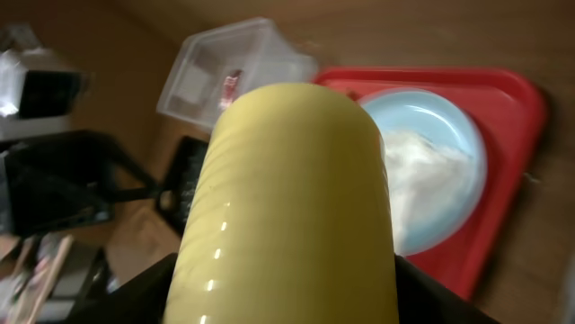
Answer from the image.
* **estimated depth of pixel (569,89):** 24.5 cm
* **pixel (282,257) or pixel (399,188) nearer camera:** pixel (282,257)
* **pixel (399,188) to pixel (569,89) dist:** 16.3 cm
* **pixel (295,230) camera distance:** 6.8 cm
